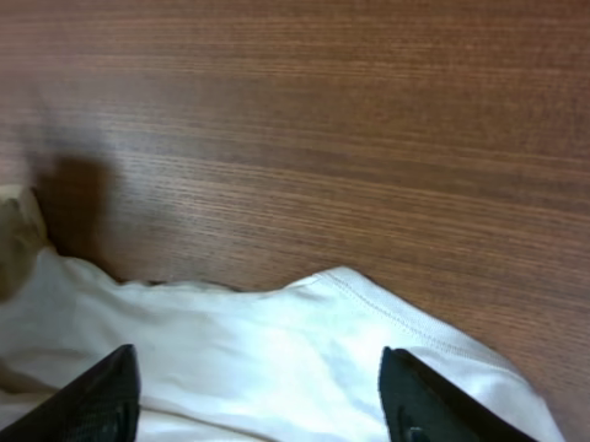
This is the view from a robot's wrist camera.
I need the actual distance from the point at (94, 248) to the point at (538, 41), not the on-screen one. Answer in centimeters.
I get 27.1 centimeters.
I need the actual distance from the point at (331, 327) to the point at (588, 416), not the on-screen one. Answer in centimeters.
I get 11.5 centimeters.
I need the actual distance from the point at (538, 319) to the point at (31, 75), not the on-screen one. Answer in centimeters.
I get 34.4 centimeters.
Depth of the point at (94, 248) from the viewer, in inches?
That's 9.4 inches.
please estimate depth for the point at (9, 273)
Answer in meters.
0.239 meters.
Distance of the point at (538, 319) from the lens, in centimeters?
Somewhere near 18.8 centimeters.
